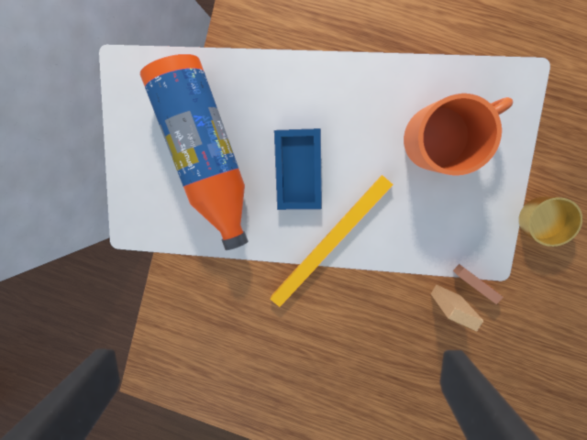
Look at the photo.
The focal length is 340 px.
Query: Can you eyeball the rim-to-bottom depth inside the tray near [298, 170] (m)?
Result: 0.008
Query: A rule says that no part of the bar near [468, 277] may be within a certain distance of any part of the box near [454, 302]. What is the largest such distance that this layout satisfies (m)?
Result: 0.019
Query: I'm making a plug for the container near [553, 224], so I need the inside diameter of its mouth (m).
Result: 0.052
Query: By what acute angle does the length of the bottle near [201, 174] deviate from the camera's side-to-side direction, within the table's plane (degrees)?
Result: 71
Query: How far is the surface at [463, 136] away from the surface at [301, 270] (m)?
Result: 0.251
